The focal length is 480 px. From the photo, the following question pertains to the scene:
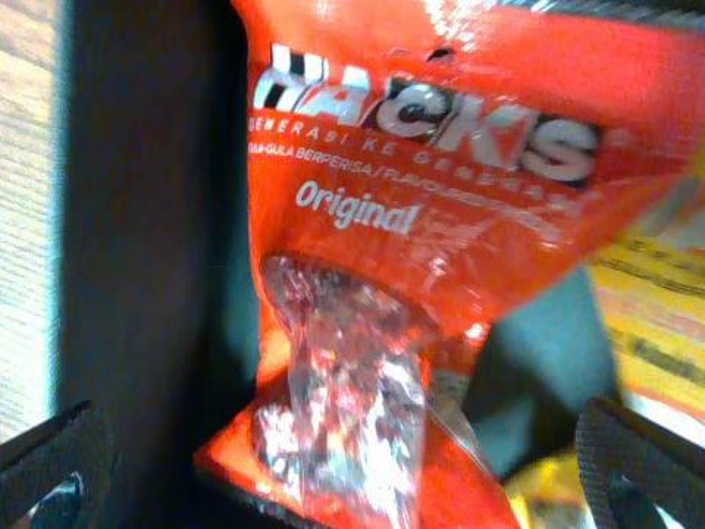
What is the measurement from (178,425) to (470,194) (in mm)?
119

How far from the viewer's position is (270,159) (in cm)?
14.4

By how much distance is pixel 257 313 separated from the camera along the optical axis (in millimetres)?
164

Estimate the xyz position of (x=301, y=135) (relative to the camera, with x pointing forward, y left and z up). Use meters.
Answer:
(0.142, 0.015, 0.039)

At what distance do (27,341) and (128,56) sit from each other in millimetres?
142

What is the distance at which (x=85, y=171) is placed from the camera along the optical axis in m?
0.094

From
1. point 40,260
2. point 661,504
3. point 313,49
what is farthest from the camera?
point 40,260

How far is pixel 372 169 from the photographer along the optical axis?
140 mm

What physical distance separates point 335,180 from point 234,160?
0.038 metres

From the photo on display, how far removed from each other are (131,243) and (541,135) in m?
0.114

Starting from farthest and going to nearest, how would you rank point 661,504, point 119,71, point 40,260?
point 40,260 > point 119,71 > point 661,504

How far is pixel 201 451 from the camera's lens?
15.1 cm

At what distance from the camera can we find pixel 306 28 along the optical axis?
0.452ft

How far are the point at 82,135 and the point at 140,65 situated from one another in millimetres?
25

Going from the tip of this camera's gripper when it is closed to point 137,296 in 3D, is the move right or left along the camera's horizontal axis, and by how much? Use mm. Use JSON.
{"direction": "left", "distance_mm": 52}

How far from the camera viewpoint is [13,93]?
0.166 metres

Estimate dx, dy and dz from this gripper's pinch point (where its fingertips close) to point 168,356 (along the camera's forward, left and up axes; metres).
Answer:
(0.047, 0.052, 0.007)

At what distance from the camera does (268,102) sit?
0.473 ft

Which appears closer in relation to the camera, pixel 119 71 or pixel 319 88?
pixel 119 71

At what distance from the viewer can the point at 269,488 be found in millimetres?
142

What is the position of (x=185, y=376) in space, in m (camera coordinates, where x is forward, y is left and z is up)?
(0.156, 0.055, -0.037)

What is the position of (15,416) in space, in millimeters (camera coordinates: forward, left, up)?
(197, 144, -65)

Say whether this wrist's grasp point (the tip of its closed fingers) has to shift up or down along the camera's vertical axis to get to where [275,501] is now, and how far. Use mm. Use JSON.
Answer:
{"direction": "down", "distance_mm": 37}

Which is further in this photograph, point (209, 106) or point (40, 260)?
point (40, 260)

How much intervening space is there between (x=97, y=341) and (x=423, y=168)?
0.317 feet

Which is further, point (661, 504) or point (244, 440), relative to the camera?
point (244, 440)

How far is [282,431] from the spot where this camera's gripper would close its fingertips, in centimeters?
5.0
